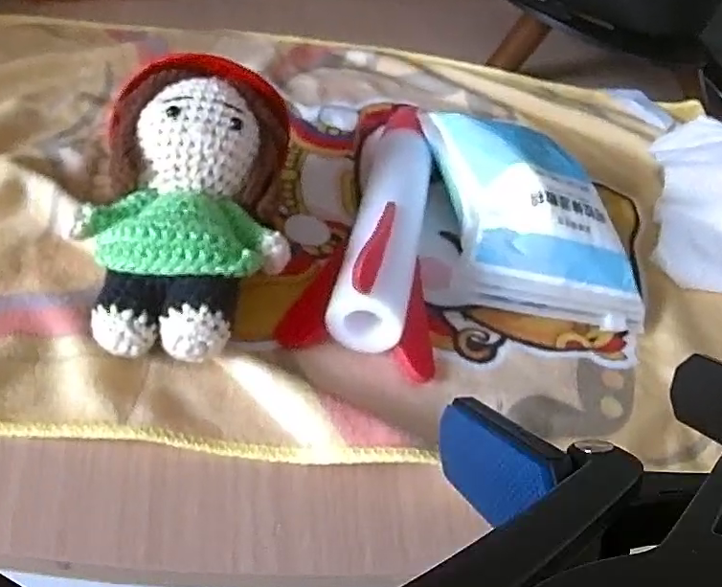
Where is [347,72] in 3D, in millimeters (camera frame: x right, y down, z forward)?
(-6, -139, 441)

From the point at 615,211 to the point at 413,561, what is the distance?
0.830 feet

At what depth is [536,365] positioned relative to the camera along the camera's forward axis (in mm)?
294

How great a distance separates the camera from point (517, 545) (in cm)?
7.9

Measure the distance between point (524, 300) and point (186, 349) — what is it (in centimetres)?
14.4

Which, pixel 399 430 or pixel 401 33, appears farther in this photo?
pixel 401 33

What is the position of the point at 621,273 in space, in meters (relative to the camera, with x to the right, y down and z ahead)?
(0.118, -0.007, 0.309)

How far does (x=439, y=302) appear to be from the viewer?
1.005 feet

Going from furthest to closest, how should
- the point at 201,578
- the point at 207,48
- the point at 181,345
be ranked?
the point at 207,48 → the point at 181,345 → the point at 201,578

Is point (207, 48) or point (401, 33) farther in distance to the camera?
point (401, 33)

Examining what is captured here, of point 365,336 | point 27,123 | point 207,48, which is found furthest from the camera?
point 207,48

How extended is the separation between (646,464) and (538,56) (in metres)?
0.365

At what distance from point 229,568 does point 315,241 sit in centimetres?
15.6

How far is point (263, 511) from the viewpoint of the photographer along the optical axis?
220 millimetres

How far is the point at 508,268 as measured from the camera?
0.295m

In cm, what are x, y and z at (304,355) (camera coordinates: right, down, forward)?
(-2.1, 2.3, 26.9)

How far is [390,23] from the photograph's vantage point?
51.9 cm

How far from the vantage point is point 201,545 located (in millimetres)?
207

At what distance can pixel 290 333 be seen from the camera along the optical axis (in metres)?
0.271

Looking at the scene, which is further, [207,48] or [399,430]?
[207,48]

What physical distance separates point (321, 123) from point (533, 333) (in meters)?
0.169

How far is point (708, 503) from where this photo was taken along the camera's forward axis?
8.3 cm

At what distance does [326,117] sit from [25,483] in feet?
0.866
